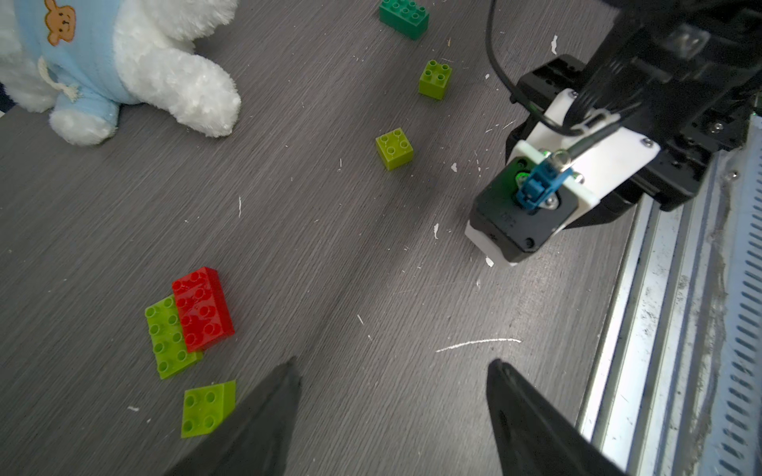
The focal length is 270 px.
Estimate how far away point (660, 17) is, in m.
0.11
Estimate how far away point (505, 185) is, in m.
0.12
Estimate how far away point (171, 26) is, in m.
0.28
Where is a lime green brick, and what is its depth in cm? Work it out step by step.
Location: (170, 351)
Endpoints: (150, 306), (183, 368)
Span in the image = √((183 − 150)² + (368 − 306)²) = 70 px
Actual span ≈ 6.3 cm
Depth = focal length × actual span ÷ span in the image = 270 × 6.3 ÷ 70 = 24.3 cm
